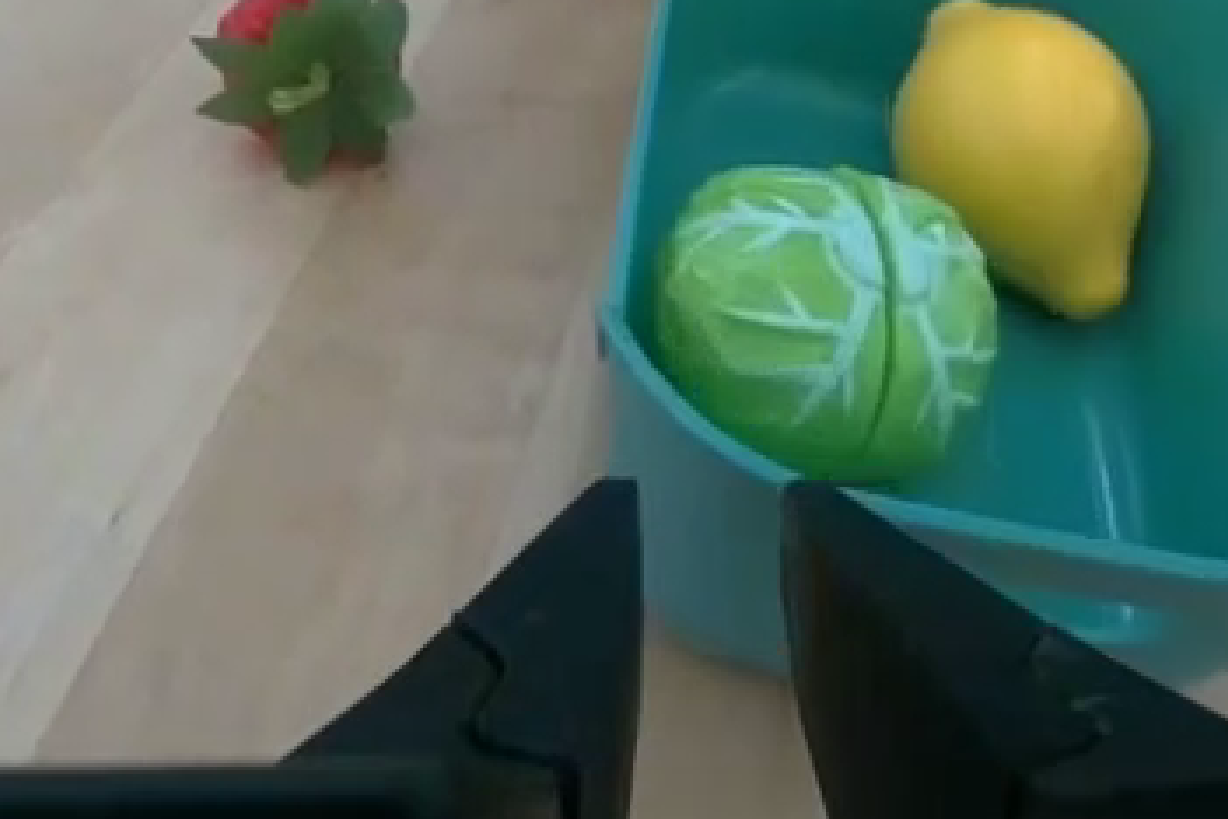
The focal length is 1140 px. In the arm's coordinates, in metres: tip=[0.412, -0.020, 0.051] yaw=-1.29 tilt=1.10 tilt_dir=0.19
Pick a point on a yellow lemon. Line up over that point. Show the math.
Yellow lemon: at (1026, 148)
Going straight down, the gripper lands at: (624, 773)
Error right in the picture ≈ 0.066 m
Error up in the picture ≈ 0.101 m
Picture right, in the arm's axes = (cos(yaw), sin(yaw)) = (cos(-1.29), sin(-1.29)) = (0.277, -0.961)
Picture up, in the arm's axes = (-sin(yaw), cos(yaw)) = (0.961, 0.277)
Move = error right · picture right + error up · picture up = 0.066 · (0.277, -0.961) + 0.101 · (0.961, 0.277) = (0.115, -0.035) m
New position = tip + move = (0.412, -0.020) + (0.115, -0.035) = (0.527, -0.055) m
Length of the move = √(0.115² + (-0.035)²) = 0.120 m
Lined up before the move (within 0.02 m)? 0.120 ≥ 0.02, so no
